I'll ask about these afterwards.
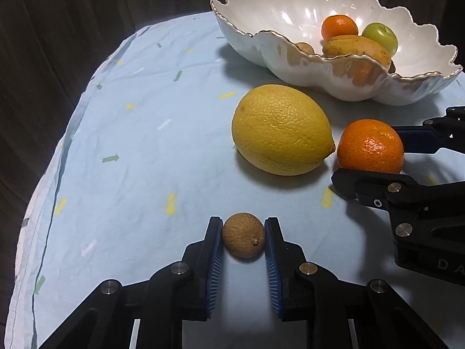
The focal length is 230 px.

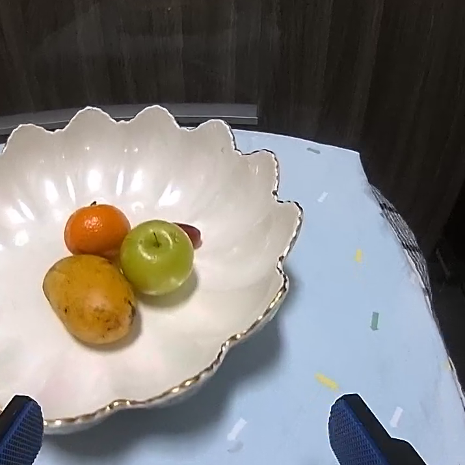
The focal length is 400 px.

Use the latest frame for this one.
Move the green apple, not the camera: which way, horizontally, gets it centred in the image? right
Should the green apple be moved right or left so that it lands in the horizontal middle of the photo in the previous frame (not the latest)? left
